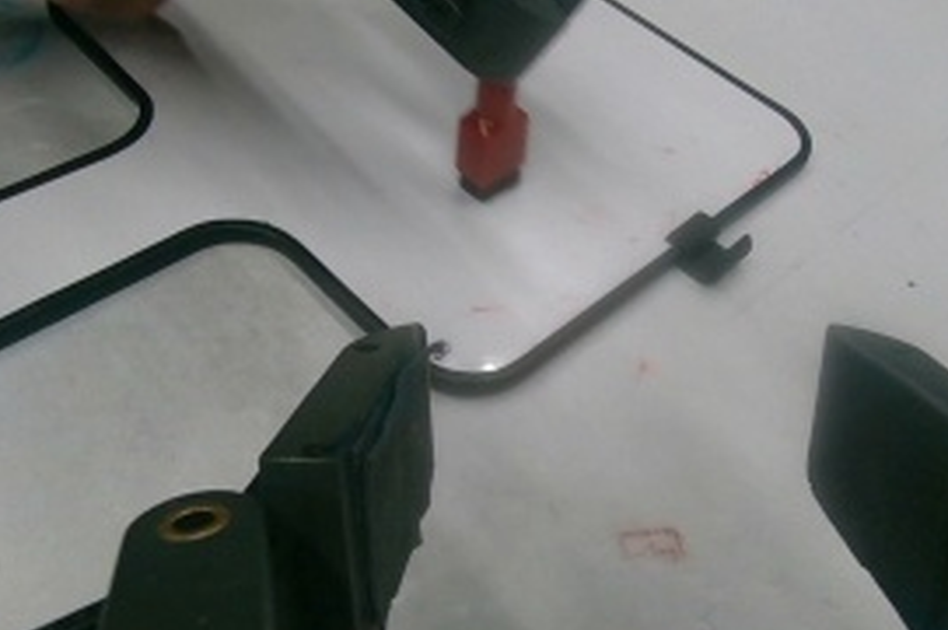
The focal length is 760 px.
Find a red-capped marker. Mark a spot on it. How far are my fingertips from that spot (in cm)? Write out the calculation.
Where the fingertips would meet: pixel (622, 404), depth ≈ 11.2 cm
Red-capped marker: pixel (494, 124), depth ≈ 19.0 cm
Ahead = object depth − fingertip depth = 19.0 − 11.2 = 7.8 cm
Right of the fingertips ≈ -2.6 cm
Down from the fingertips ≈ -6.5 cm
Straight-line distance = √(ahead² + right² + down²) = √(7.8² + (-2.6)² + (-6.5)²) = 10.5 cm
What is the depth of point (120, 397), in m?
0.162
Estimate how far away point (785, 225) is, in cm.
22.8
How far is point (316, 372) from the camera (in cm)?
17.3
